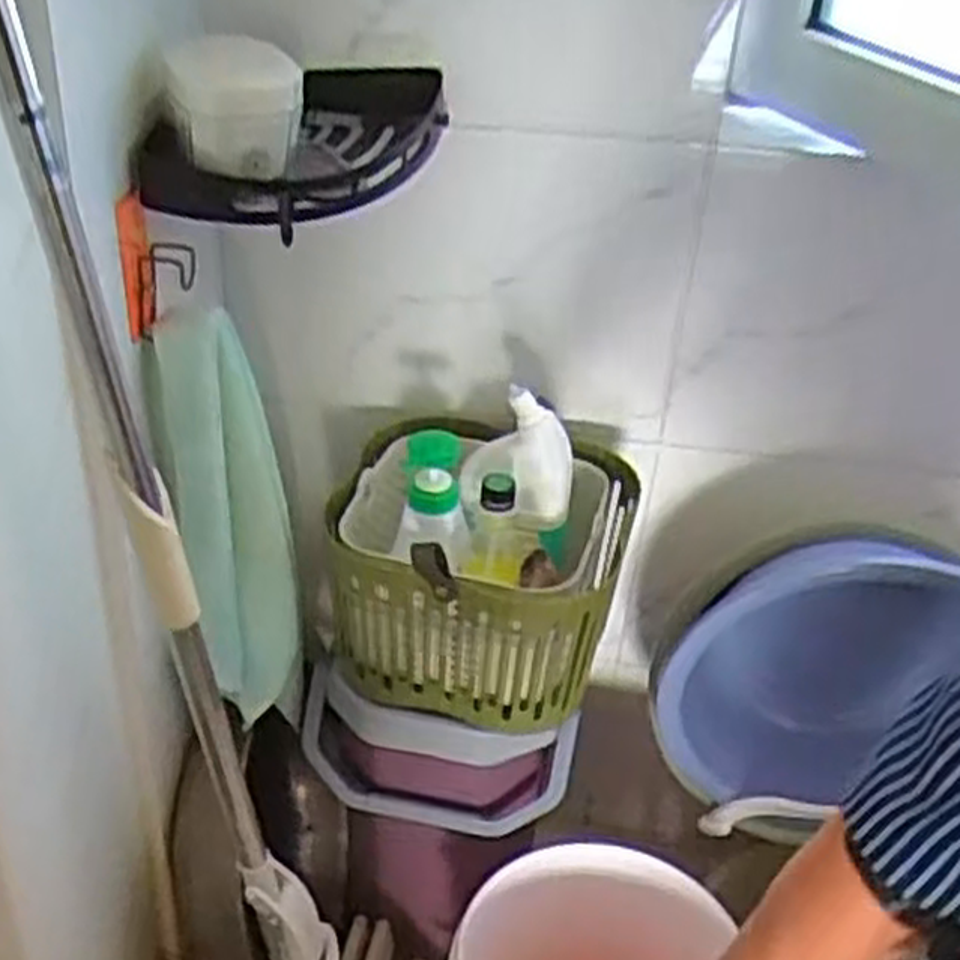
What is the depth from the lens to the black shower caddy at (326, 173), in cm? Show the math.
Edges: (143, 208), (448, 110)
True size parallel to the image plane ≈ 26.6 cm
Size in pixels = √((448 - 143)² + (208 - 110)²) = 320 px
Focal length ≈ 1180 px
Distance = focal length · true size / size in pixels = 1180 · 26.6 / 320 = 98.1 cm
